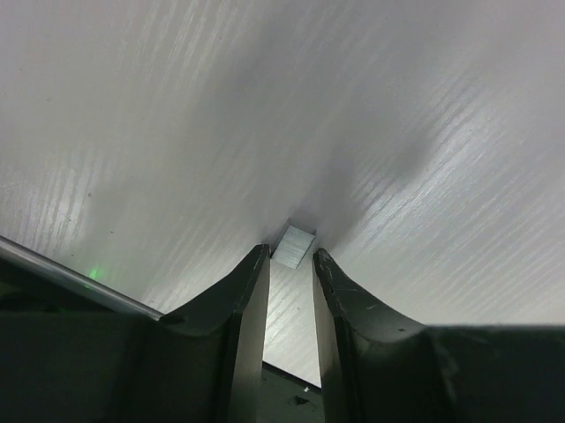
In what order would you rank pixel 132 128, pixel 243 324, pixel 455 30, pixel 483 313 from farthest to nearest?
pixel 483 313 → pixel 132 128 → pixel 455 30 → pixel 243 324

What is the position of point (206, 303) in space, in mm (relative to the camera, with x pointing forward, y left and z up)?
(85, 20, -23)

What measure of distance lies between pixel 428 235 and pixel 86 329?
13.3 centimetres

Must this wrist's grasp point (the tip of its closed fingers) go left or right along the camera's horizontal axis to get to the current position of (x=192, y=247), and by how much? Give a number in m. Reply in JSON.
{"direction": "left", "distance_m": 0.042}

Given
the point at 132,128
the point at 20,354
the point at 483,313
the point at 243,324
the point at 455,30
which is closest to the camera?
the point at 20,354

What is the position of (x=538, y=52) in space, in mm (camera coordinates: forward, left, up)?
(106, -78, 50)

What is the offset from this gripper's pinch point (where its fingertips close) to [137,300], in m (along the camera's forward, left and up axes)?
(0.021, 0.075, -0.025)

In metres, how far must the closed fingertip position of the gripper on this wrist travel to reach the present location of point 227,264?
0.029

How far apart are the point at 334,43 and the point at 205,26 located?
0.041 m

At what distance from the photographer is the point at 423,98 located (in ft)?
0.377

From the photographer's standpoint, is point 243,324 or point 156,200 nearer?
point 243,324

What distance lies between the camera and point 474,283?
152 millimetres

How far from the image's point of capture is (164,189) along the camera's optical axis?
13.9cm

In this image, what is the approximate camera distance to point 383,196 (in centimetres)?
13.4

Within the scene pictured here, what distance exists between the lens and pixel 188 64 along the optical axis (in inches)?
4.51

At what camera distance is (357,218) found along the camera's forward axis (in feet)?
0.458

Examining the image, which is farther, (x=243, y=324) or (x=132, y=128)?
(x=132, y=128)

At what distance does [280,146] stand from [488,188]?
8.0 centimetres

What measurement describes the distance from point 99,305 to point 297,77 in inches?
5.73

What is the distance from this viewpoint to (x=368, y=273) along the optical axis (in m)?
0.153

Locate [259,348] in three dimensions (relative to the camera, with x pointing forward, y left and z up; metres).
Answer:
(0.109, 0.009, -0.043)

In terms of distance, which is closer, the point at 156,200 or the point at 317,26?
the point at 317,26

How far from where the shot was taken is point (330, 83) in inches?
4.51

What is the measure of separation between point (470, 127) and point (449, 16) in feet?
0.120

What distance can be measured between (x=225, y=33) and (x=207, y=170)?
4.9 centimetres

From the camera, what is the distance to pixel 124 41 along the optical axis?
11.2cm

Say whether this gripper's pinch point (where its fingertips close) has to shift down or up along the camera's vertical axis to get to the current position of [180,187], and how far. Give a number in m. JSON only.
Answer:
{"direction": "up", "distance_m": 0.029}
